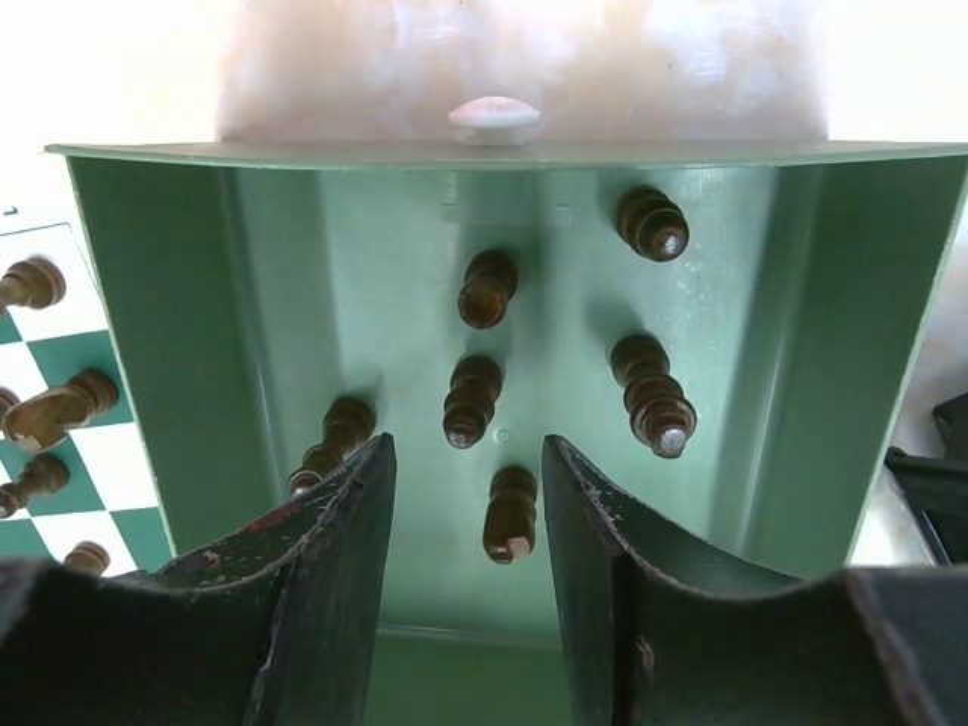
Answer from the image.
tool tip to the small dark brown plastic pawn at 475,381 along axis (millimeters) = 34
